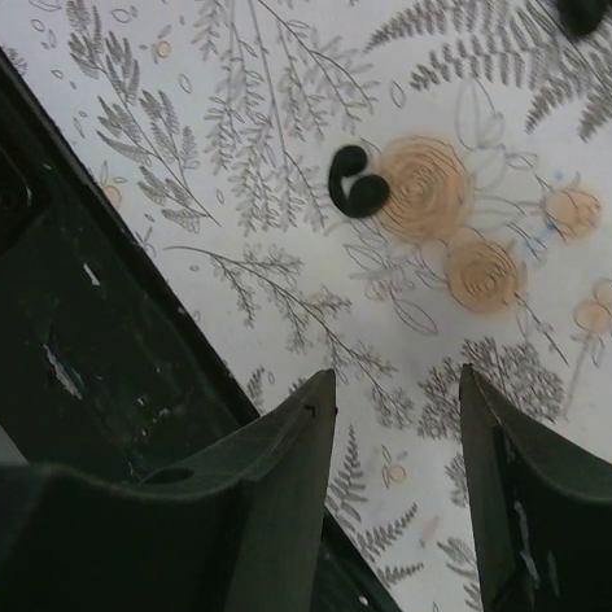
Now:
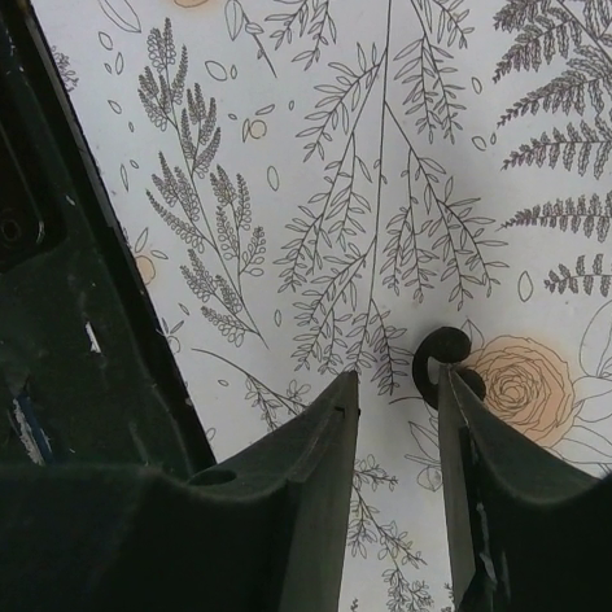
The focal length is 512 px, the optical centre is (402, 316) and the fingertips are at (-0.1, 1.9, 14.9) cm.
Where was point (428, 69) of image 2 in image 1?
out of view
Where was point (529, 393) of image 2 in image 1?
[430, 184]
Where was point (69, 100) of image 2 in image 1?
[24, 83]
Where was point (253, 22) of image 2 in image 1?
out of view
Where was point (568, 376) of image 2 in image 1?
[455, 156]
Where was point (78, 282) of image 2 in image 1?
[69, 230]
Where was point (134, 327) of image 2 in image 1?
[118, 251]
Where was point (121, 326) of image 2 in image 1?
[109, 255]
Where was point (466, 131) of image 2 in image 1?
out of view
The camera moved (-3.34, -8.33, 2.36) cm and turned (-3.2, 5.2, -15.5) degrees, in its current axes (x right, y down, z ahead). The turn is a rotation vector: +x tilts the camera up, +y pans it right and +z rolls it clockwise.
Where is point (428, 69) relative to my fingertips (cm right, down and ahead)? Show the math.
Same point in image 1: out of view, so can't triangulate
Depth ~ 15.4 cm
Right of the camera = (x - centre x) * depth / focal length = (428 - 402) * 15.4 / 512 = 0.8 cm
Down from the camera = (y - centre y) * depth / focal length = (69 - 316) * 15.4 / 512 = -7.4 cm
Offset = (right, down, depth) - fingertips = (0.8, -7.4, 15.4) - (-0.1, 1.9, 14.9) = (0.9, -9.3, 0.5) cm
If I closed now, would that point be between the fingertips? no
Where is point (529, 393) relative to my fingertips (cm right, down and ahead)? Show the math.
Same point in image 1: (430, 184)
Lens distortion: small
With the camera's turn undone = (430, 184) rotated by (3.2, -5.2, 15.5) degrees = (423, 160)
Shift in y = 160 - 393 = -233 px
Pixels from centre = 160 - 316 = -156 px
Depth = (focal length * move down - pixels from centre * move ahead) / shift = (512 * (-8.33) - (-156) * 2.36) / (-233) = (-4264.96 - (-368.16)) / (-233) = -3896.8 / (-233) = 16.7 cm
Right of the camera = (x - centre x) * depth / focal length = (529 - 402) * 16.7 / 512 = 4.1 cm
Down from the camera = (y - centre y) * depth / focal length = (393 - 316) * 16.7 / 512 = 2.5 cm
Offset = (right, down, depth) - fingertips = (4.1, 2.5, 16.7) - (-0.1, 1.9, 14.9) = (4.2, 0.6, 1.8) cm
If I closed now, would that point be between the fingertips? maybe
